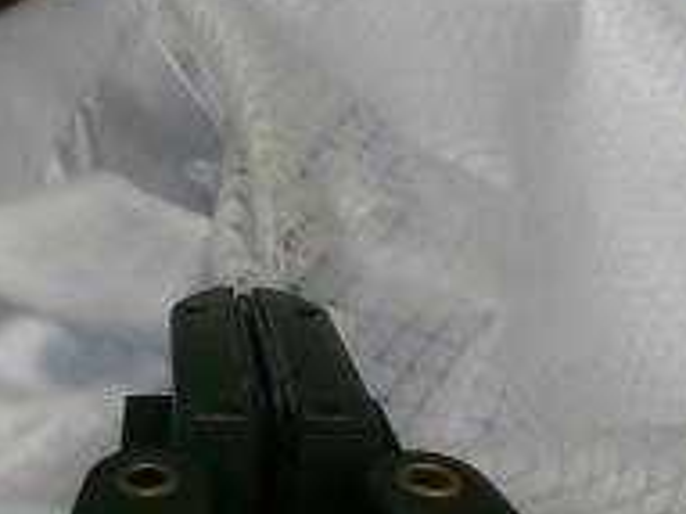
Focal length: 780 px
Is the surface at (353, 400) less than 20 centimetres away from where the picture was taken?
yes
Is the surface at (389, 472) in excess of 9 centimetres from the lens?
no
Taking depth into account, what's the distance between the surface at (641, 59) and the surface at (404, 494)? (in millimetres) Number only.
265
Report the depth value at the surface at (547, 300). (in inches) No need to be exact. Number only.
10
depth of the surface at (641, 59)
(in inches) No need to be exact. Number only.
12
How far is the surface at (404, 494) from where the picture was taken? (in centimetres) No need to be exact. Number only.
7
